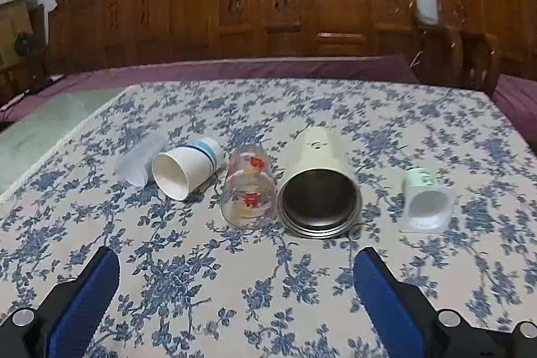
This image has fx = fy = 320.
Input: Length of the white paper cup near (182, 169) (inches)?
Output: ~4.1 in
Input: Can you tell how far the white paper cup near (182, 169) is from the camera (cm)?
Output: ~39.7 cm
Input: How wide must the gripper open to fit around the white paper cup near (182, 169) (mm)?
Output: ~60 mm
